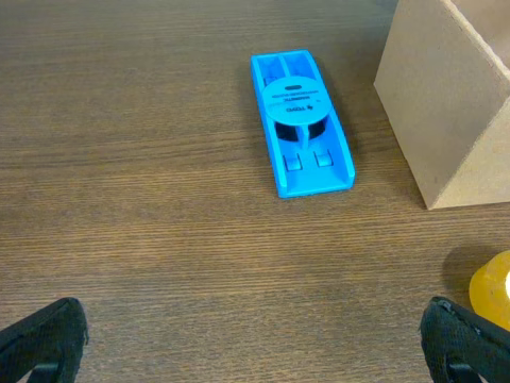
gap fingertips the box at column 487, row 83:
6.2 in
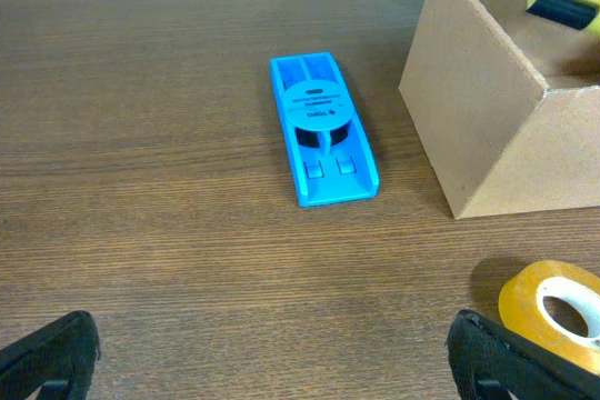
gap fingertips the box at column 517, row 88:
6.2 in
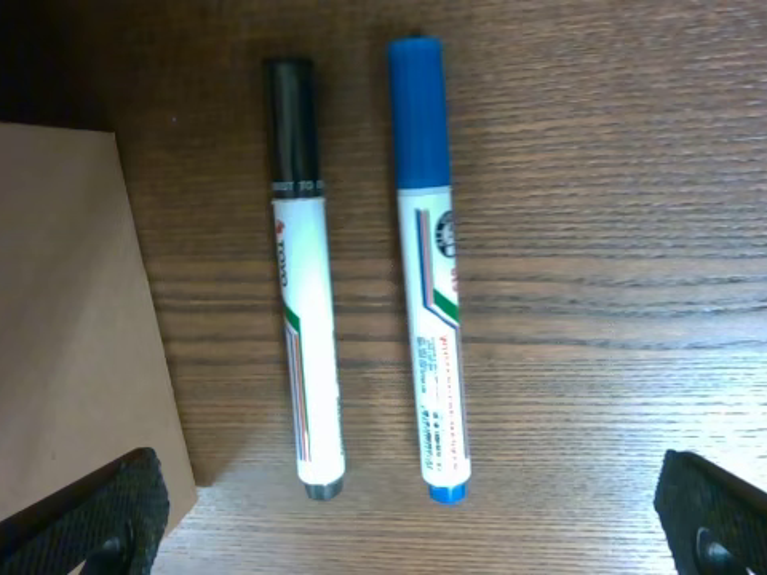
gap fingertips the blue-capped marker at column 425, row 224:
2.8 in
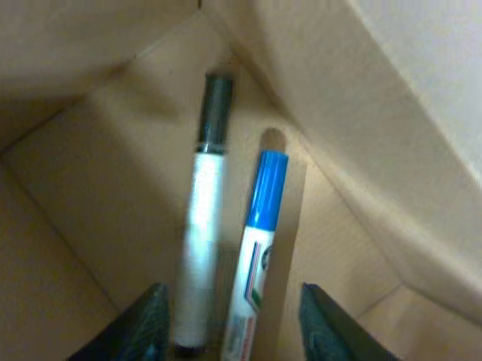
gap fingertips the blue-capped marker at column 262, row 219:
2.6 in
